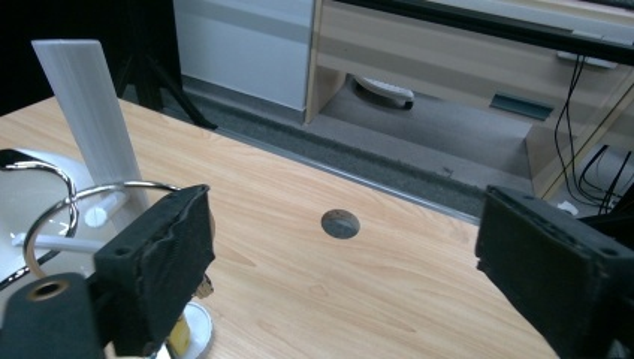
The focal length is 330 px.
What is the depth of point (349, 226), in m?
0.41
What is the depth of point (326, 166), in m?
1.45
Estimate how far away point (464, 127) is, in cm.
186.0
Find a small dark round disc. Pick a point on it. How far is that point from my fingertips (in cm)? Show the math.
Where the fingertips would meet: pixel (342, 198), depth ≈ 11.2 cm
Small dark round disc: pixel (340, 223), depth ≈ 41.0 cm
Ahead = object depth - fingertip depth = 41.0 - 11.2 = 29.8 cm
Right of the fingertips ≈ 2.1 cm
Down from the fingertips ≈ 4.9 cm
Straight-line distance = √(ahead² + right² + down²) = √(29.8² + 2.1² + 4.9²) = 30.3 cm
